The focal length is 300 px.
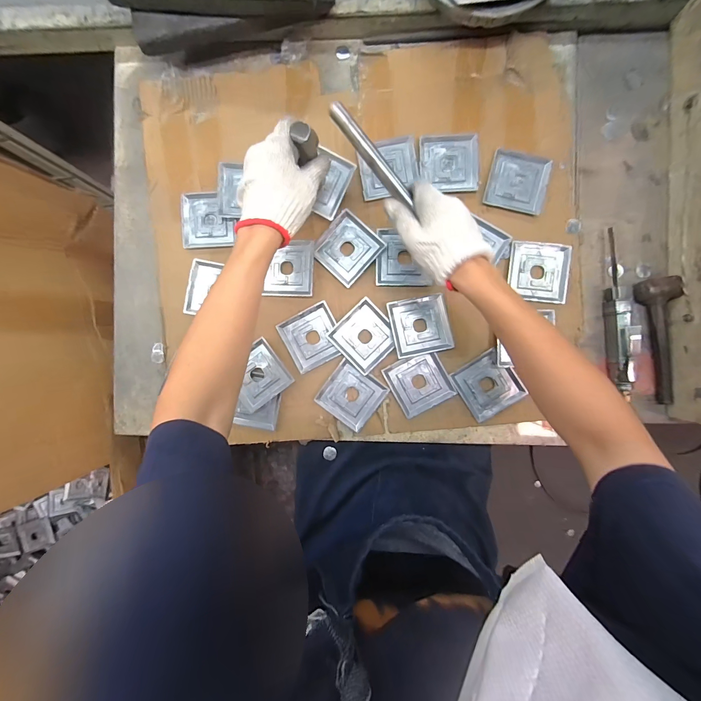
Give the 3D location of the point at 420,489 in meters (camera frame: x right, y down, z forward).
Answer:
(0.114, 0.227, 0.496)

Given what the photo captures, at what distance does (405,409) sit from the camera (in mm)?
487

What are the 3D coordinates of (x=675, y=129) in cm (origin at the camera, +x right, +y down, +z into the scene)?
(49.3, -33.4, 46.2)

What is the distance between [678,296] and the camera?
43.9 cm

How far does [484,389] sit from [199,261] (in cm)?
50.6

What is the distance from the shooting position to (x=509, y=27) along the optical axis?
18.47 inches

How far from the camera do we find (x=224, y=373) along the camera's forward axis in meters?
0.311

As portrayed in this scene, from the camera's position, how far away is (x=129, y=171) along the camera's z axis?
510 millimetres

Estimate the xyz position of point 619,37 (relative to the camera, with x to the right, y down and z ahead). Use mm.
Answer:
(427, -497, 484)

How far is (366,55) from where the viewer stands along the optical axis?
492mm

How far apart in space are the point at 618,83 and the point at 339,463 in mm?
751

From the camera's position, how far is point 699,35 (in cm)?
43.3

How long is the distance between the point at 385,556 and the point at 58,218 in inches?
30.53

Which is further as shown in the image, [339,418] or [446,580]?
[339,418]

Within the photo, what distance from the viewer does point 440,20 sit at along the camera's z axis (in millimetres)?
464

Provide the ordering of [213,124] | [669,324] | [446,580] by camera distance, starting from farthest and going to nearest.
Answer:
[213,124]
[669,324]
[446,580]

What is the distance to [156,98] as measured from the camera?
1.646ft

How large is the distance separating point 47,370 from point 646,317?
0.976 meters

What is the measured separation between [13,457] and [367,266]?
624 mm

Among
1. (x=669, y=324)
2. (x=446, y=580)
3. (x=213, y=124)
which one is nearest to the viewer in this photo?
(x=446, y=580)

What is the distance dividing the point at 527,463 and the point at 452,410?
90.4cm

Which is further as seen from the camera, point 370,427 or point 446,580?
point 370,427

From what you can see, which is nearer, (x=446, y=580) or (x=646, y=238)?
(x=446, y=580)
